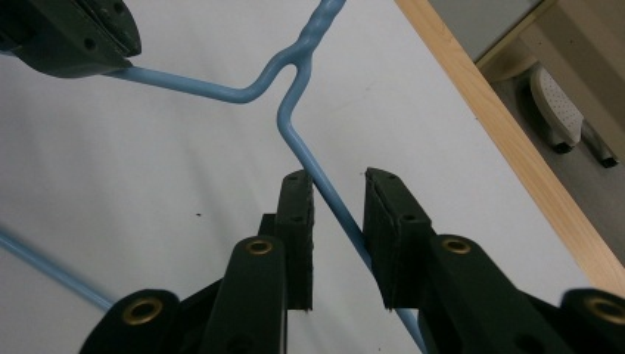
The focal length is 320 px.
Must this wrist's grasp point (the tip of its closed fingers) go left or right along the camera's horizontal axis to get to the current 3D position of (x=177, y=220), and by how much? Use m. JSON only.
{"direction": "left", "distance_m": 0.070}

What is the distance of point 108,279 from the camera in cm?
12.7

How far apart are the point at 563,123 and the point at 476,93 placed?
142.0cm

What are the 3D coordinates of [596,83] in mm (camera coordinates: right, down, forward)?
(885, -290, 991)

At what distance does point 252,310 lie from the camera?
0.048m

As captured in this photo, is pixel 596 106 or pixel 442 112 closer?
pixel 442 112

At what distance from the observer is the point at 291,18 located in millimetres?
241

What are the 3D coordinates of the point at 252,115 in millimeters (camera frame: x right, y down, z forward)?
(-35, -36, 188)

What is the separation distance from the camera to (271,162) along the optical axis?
17.9cm

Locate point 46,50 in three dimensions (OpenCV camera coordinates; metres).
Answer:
(-0.065, -0.031, 0.078)

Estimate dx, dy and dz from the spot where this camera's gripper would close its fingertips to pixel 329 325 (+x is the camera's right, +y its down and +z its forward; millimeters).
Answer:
(-1, 64, 39)

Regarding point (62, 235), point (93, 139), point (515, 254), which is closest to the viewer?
point (62, 235)

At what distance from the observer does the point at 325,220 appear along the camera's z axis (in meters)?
0.175

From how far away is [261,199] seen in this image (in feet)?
0.548

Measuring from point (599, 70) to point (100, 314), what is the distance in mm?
1343

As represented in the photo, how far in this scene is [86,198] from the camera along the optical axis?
13.6 centimetres

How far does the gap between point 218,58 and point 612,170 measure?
2.079 meters

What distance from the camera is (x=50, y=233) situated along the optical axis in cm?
12.6

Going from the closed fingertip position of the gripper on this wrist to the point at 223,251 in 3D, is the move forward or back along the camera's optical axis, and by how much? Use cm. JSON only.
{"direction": "forward", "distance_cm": 3.6}

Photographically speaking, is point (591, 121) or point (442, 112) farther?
point (591, 121)

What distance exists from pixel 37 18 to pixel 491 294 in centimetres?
10.9

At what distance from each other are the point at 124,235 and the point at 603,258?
0.378m

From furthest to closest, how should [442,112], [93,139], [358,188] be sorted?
[442,112] → [358,188] → [93,139]

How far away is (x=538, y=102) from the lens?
147.7 cm

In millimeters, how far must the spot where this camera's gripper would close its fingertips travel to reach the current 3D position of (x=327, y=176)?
77

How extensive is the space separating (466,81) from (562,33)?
100.9cm

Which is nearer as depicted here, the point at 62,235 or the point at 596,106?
the point at 62,235
